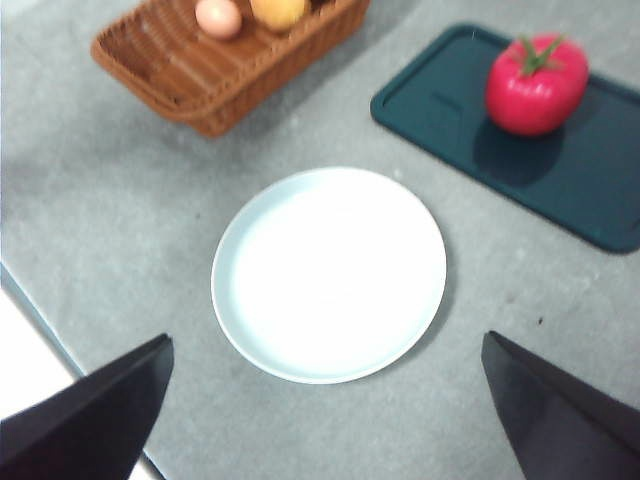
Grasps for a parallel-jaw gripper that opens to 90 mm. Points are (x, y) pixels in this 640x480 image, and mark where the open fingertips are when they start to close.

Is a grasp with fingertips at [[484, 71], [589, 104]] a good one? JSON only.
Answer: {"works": true}

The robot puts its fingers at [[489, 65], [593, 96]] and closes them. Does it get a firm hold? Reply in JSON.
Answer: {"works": true}

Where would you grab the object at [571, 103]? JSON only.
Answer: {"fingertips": [[479, 78], [592, 96]]}

